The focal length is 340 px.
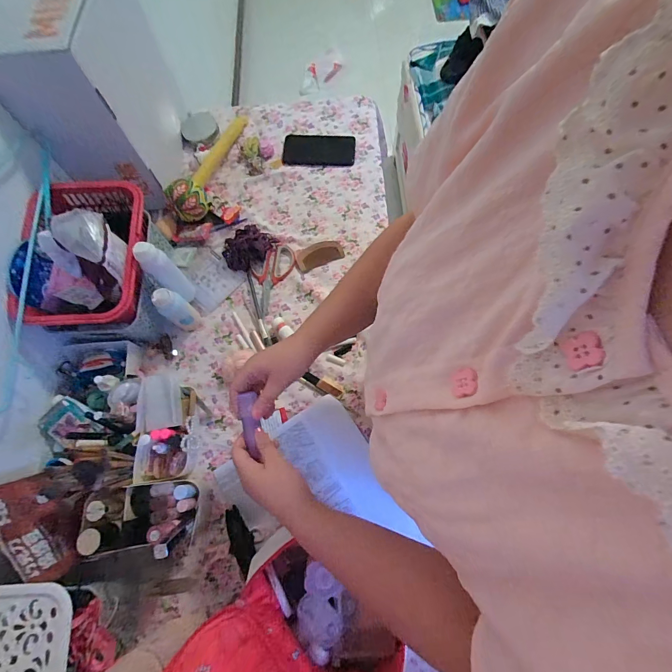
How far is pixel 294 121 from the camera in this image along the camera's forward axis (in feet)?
2.550

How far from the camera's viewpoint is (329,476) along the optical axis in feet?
1.792

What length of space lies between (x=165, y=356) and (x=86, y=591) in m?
0.344

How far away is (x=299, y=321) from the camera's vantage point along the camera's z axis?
642 mm

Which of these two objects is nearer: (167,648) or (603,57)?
(603,57)

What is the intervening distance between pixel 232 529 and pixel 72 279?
477 millimetres

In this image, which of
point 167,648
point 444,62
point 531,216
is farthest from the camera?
point 444,62

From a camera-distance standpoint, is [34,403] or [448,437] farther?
[34,403]

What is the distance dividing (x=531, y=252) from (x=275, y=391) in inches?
12.49

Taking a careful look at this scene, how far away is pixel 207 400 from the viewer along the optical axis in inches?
23.57

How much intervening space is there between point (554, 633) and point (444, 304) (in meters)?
0.166

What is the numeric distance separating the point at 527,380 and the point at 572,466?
42 mm

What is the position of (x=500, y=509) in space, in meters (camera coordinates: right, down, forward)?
(0.083, 0.087, 0.172)

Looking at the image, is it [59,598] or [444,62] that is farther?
[444,62]

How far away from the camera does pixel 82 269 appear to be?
0.548 m

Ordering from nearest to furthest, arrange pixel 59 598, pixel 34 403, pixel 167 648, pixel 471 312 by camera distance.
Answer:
pixel 471 312 < pixel 59 598 < pixel 167 648 < pixel 34 403

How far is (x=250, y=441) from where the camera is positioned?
0.422 m

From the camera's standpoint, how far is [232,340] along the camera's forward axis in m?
0.632

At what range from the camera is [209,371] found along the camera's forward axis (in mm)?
618

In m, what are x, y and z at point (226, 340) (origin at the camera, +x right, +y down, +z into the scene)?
(-0.201, 0.008, 0.632)

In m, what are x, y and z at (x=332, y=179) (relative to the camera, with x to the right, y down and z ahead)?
(-0.007, -0.335, 0.737)

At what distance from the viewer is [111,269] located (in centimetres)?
47.4

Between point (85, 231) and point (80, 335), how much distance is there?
0.224 meters
